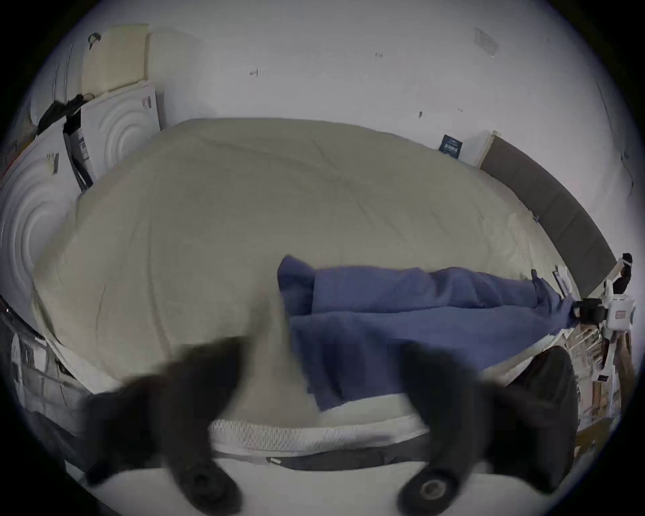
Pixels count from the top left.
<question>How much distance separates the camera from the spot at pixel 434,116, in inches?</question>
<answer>The camera is separated from the spot at pixel 434,116 by 32.3in.</answer>
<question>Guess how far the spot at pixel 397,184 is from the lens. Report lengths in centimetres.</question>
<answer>The depth of the spot at pixel 397,184 is 39.7cm.</answer>
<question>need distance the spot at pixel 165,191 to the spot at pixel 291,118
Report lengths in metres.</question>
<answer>The straight-line distance between the spot at pixel 165,191 and the spot at pixel 291,118 is 0.895m.</answer>
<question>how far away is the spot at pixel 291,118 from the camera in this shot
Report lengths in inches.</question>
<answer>From the viewpoint of this photo, the spot at pixel 291,118 is 34.2in away.</answer>
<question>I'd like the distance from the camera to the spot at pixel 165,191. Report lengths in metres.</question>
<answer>The spot at pixel 165,191 lies at roughly 0.274m from the camera.</answer>
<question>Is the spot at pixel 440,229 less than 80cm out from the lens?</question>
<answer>yes</answer>
